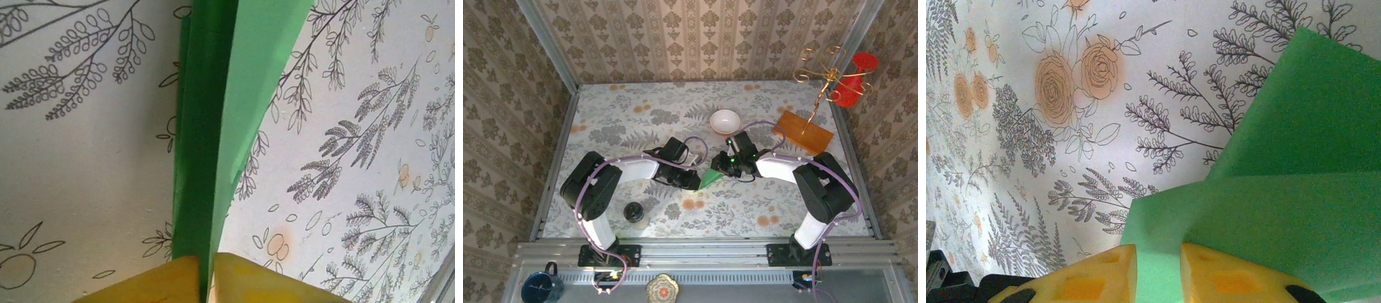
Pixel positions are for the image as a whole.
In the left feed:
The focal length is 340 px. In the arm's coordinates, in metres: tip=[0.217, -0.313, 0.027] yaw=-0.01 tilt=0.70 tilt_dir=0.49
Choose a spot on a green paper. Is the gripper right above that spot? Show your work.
Green paper: at (225, 68)
Spot straight below the gripper: (183, 255)
Gap right in the picture ≈ 0.006 m
Gap up in the picture ≈ 0.055 m
Picture right, in the arm's axes = (cos(yaw), sin(yaw)) = (cos(-0.01), sin(-0.01)) = (1.000, -0.010)
Picture up, in the arm's axes = (-sin(yaw), cos(yaw)) = (0.010, 1.000)
Move = gap right × picture right + gap up × picture up = 0.006 × (1.000, -0.010) + 0.055 × (0.010, 1.000) = (0.007, 0.055) m
Goal = tip + move = (0.217, -0.313) + (0.007, 0.055) = (0.224, -0.258) m
Distance to move = √(0.007² + 0.055²) = 0.055 m
Lined up (within 0.02 m)? 0.055 ≥ 0.02, so no
